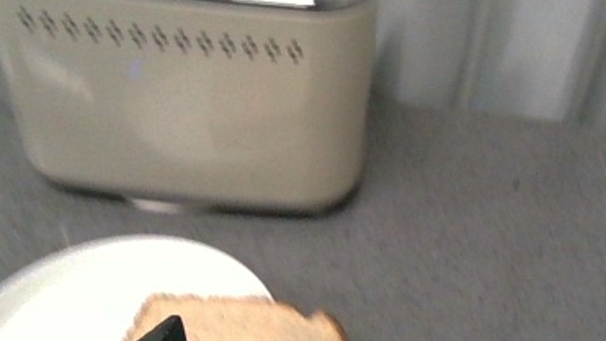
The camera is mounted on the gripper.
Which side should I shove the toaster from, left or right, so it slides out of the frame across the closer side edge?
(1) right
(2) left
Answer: 1
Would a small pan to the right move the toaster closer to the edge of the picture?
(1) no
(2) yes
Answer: 2
